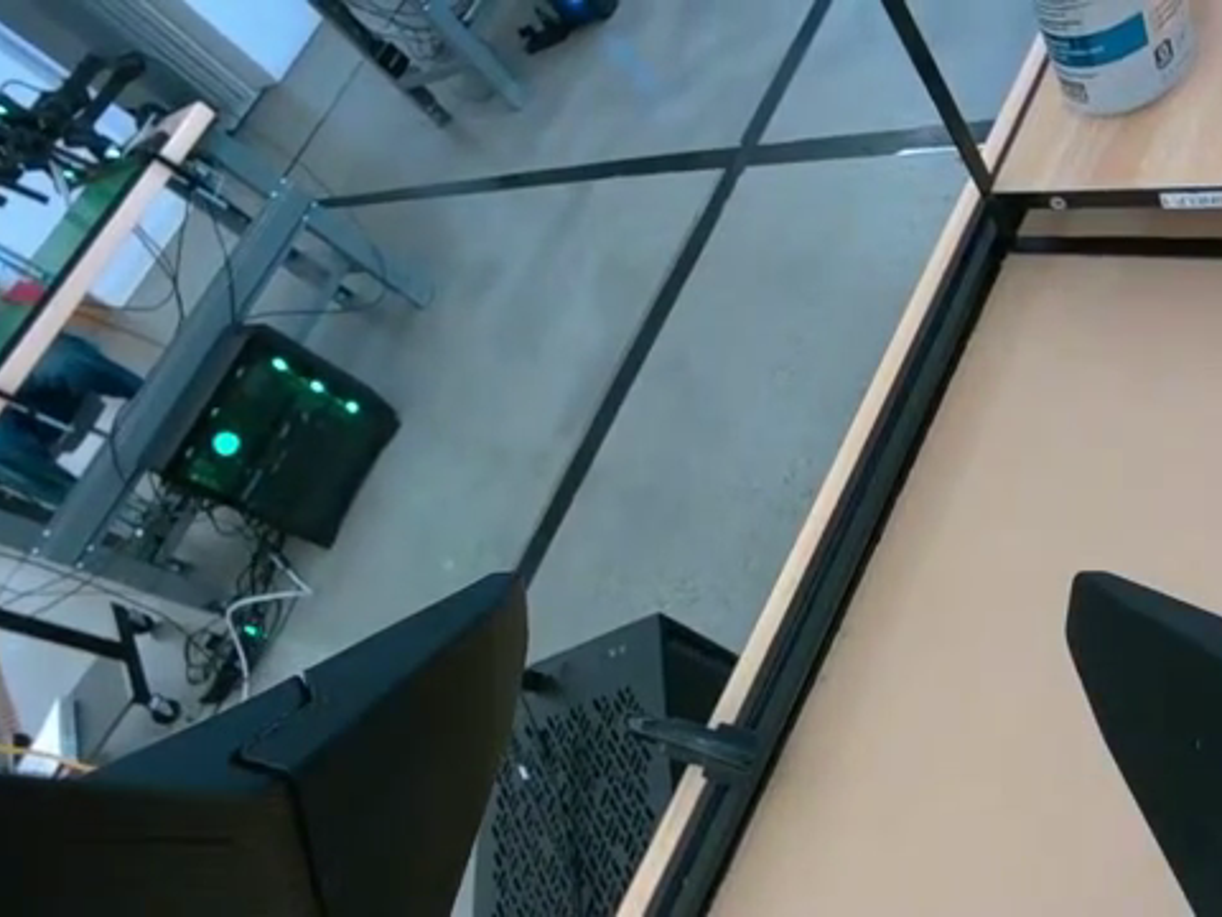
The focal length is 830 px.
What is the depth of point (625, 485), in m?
1.611
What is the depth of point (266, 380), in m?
2.065
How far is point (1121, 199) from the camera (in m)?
0.395
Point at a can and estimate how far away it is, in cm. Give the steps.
Position in the image: (1118, 42)
Opposite edges: (1050, 57), (1192, 57)
Span in pixels = 1192 - 1050 = 142 px
Real span ~ 6.8 cm
Distance = focal length * real span / span in pixels = 830 * 6.8 / 142 = 39.7 cm
